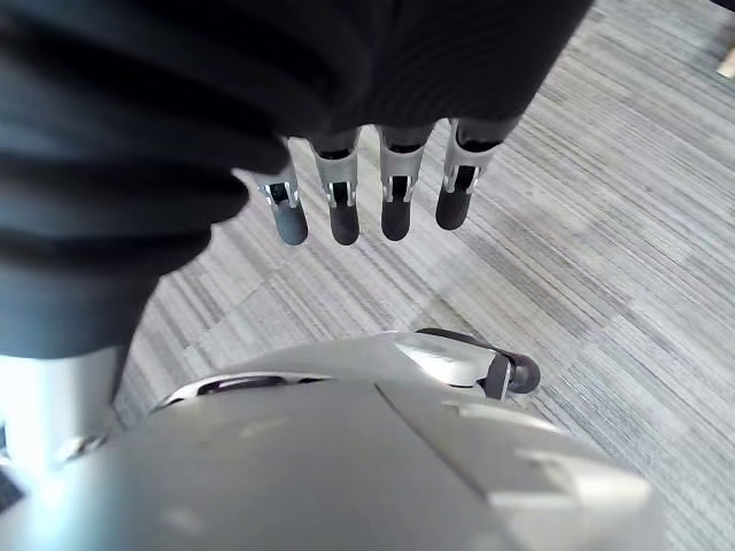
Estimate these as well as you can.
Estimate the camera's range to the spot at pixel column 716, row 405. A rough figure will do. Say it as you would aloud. forty-two centimetres
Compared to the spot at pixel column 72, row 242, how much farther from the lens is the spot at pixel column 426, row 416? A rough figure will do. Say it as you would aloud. seven centimetres
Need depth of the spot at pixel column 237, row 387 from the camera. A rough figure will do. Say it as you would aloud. fifteen centimetres
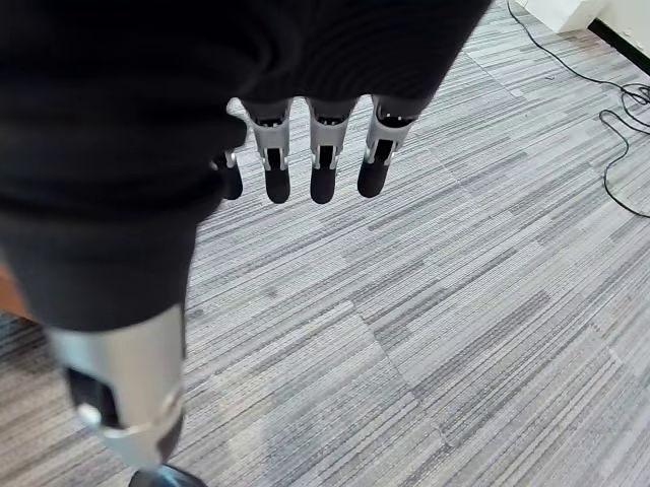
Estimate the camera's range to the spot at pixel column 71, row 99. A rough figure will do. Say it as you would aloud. five centimetres
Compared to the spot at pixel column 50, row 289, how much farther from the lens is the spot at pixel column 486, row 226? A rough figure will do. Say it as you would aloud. sixty-eight centimetres
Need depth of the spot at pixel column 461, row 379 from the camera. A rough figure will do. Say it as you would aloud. fifty-six centimetres
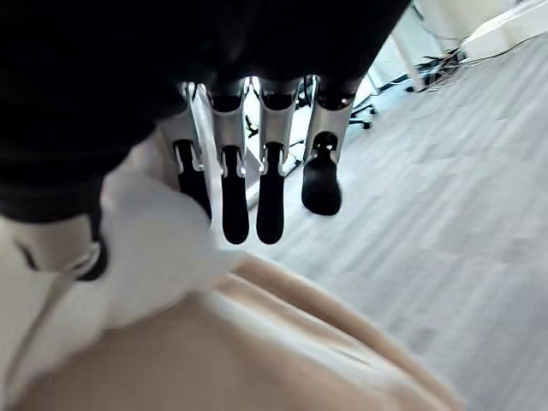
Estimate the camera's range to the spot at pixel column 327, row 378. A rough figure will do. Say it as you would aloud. fifteen centimetres
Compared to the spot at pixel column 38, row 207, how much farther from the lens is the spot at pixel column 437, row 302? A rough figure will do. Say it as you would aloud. seventy-two centimetres
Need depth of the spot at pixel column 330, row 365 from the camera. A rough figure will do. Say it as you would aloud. fifteen centimetres
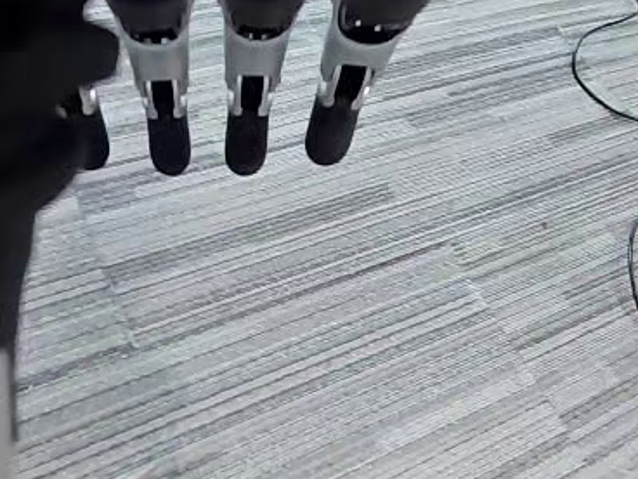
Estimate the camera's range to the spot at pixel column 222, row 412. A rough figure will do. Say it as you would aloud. fifty-five centimetres
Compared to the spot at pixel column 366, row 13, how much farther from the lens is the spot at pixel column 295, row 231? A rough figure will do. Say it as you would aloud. fifty-seven centimetres
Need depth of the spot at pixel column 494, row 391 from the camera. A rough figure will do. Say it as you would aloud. sixty-seven centimetres
